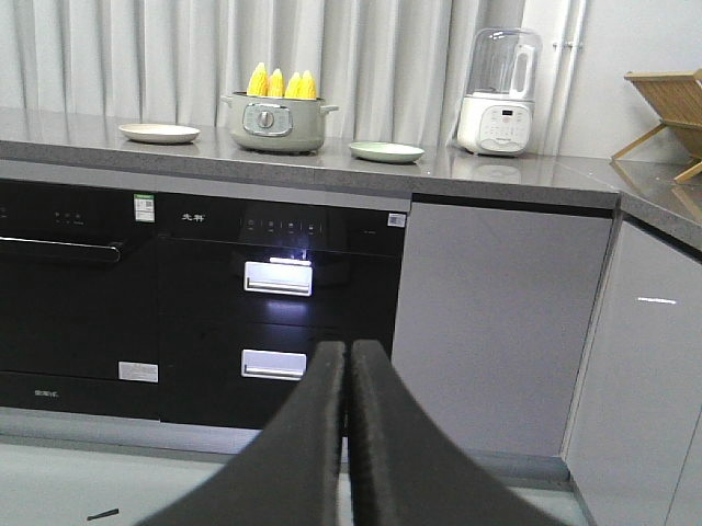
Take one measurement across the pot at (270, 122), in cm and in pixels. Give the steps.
Actual size ≈ 23.4 cm
Endpoints: (230, 119), (324, 127)
Size in pixels = √((324 − 230)² + (127 − 119)²) = 94 px
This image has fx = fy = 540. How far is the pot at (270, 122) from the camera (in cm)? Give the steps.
Depth = focal length × actual size ÷ size in pixels = 540 × 23.4 ÷ 94 = 134.4 cm
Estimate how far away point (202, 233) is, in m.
1.291
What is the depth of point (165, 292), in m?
1.338
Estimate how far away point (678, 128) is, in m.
1.628
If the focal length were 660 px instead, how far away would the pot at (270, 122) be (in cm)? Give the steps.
Depth = focal length × actual size ÷ size in pixels = 660 × 23.4 ÷ 94 = 164.3 cm
